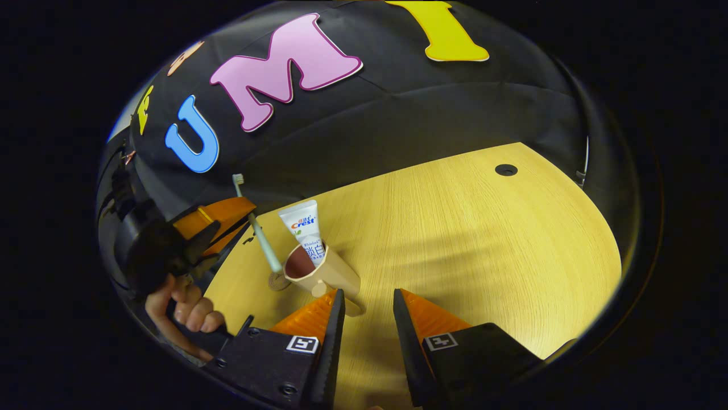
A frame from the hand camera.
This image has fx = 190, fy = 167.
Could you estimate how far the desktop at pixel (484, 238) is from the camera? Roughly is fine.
approx. 9 inches
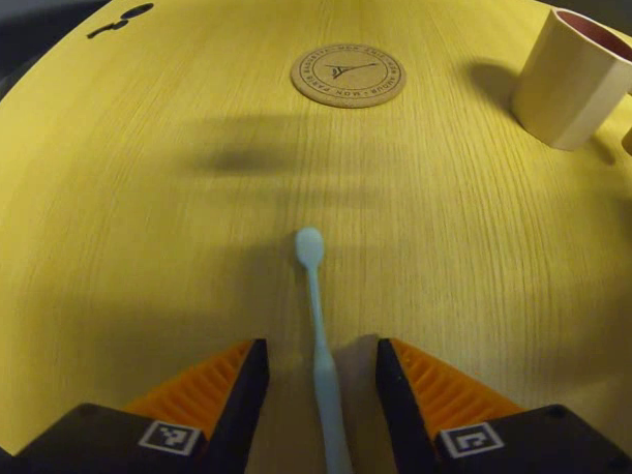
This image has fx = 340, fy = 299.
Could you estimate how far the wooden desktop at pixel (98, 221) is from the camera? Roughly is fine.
approx. 7 inches
